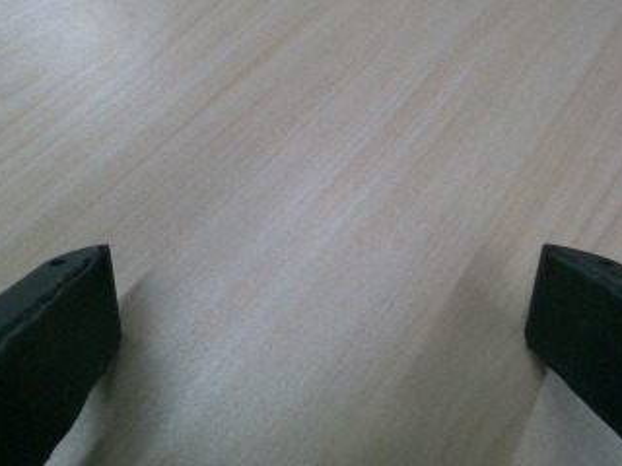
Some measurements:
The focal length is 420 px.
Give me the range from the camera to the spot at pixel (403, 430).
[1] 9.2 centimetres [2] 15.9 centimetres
1
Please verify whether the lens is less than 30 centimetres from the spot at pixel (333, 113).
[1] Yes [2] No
1
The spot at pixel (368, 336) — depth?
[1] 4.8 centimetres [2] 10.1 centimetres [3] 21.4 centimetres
2
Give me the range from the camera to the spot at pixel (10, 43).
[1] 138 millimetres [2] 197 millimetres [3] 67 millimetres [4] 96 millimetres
1
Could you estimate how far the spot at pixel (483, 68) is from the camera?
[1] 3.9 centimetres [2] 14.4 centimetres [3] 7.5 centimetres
2
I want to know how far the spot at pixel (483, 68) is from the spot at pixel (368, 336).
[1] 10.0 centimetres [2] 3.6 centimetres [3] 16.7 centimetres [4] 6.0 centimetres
1
